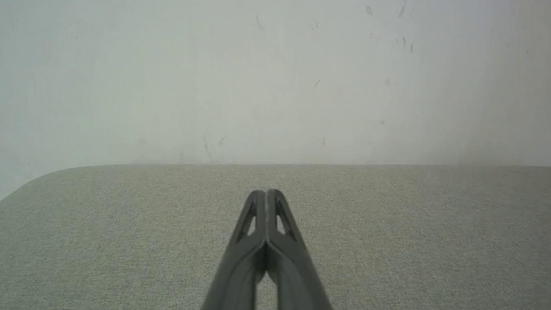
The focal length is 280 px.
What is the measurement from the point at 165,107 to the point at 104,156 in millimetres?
191

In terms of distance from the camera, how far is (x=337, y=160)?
25.76 inches

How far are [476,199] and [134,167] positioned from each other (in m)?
0.54

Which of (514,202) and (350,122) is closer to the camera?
(514,202)

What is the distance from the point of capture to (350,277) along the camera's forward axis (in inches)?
10.22

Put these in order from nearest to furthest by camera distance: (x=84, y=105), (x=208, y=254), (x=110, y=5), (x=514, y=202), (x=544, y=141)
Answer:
(x=208, y=254)
(x=514, y=202)
(x=110, y=5)
(x=84, y=105)
(x=544, y=141)

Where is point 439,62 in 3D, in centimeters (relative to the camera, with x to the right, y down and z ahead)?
(32.8, -18.5, 55.9)

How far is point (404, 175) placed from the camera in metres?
0.45

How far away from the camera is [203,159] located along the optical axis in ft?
2.10

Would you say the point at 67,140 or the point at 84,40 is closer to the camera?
the point at 84,40

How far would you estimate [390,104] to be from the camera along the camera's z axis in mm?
597

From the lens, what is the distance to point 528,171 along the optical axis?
1.570 ft

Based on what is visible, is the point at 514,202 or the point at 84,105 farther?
the point at 84,105

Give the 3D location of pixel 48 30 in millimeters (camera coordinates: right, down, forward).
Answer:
(-413, -227, 498)

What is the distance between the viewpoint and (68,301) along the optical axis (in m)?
0.24

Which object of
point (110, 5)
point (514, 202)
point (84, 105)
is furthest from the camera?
point (84, 105)

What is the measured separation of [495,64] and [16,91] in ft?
3.19

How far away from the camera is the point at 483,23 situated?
20.70 inches

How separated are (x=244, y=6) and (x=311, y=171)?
12.38 inches

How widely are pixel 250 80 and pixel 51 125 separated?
43.2 cm

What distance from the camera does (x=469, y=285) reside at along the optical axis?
0.835 feet

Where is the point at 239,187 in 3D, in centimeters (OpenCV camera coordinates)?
(-5.4, 4.9, 41.3)

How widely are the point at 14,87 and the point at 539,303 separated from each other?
2.820ft
